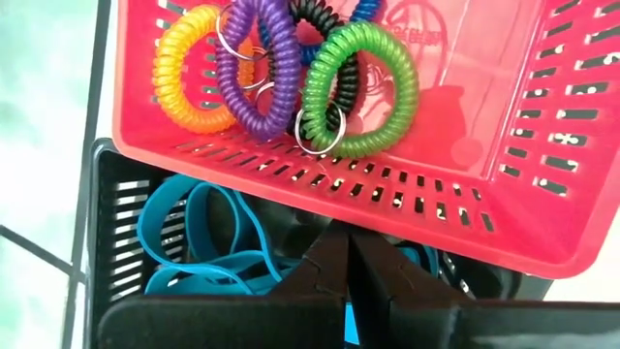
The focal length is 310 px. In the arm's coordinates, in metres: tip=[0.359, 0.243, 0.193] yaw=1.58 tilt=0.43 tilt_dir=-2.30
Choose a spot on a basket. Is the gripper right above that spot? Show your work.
Basket: pixel (494, 185)
Spot straight below the gripper: (366, 209)
Offset right in the image ≈ 0.056 m
Offset up in the image ≈ 0.014 m
Image right, in the arm's axes = (cos(yaw), sin(yaw)) = (cos(1.58), sin(1.58)) = (-0.009, 1.000)
Image up, in the arm's axes = (-sin(yaw), cos(yaw)) = (-1.000, -0.009)
Move = offset right × image right + offset up × image up = 0.056 × (-0.009, 1.000) + 0.014 × (-1.000, -0.009) = (-0.015, 0.056) m
Target = tip + move = (0.359, 0.243) + (-0.015, 0.056) = (0.344, 0.299) m
Distance to move = √((-0.015)² + 0.056²) = 0.058 m
Lined up (within 0.02 m)? 0.058 ≥ 0.02, so no
